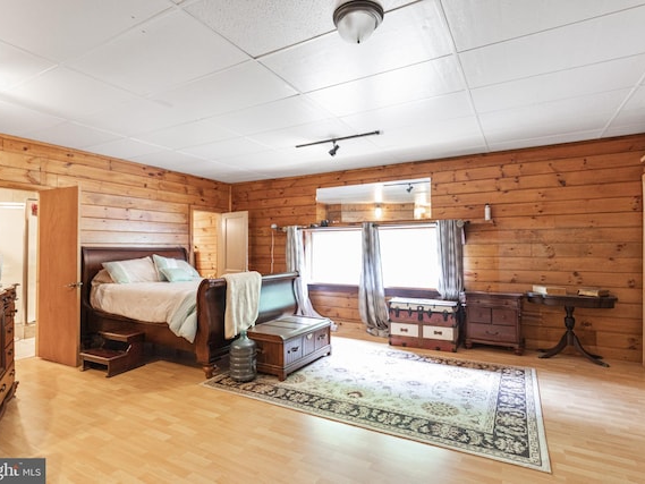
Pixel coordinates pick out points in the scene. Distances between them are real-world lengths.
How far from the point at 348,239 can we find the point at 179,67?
3.90 metres

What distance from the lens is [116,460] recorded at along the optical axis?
7.01ft

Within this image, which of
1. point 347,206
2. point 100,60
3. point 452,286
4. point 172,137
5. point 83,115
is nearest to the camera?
point 100,60

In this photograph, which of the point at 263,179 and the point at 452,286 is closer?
the point at 452,286

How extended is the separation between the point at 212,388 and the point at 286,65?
9.11 feet

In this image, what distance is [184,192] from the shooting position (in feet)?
19.1

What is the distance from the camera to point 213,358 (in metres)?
3.61

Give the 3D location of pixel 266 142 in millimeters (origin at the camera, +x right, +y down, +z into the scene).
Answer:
(-647, -1170, 4117)

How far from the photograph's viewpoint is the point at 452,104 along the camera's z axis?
3.02 m

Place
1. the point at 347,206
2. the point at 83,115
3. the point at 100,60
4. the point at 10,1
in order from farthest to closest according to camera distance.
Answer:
the point at 347,206 → the point at 83,115 → the point at 100,60 → the point at 10,1

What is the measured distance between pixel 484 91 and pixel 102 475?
364cm

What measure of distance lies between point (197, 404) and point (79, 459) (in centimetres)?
87

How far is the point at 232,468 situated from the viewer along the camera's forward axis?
6.72 feet

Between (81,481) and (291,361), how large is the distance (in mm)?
1851

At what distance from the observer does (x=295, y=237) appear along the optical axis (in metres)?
5.88

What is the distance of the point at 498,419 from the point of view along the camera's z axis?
2.55 meters

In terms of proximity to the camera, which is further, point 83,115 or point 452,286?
point 452,286

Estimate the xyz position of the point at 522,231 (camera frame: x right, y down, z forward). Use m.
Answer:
(2.52, -0.13, 4.36)

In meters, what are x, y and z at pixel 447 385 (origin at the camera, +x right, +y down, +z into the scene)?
(1.15, 1.32, 3.19)

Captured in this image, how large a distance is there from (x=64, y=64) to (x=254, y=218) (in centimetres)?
423

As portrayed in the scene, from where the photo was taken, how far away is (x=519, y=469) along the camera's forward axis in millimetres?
1985

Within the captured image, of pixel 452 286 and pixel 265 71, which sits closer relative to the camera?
pixel 265 71

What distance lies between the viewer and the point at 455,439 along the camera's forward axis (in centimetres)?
231
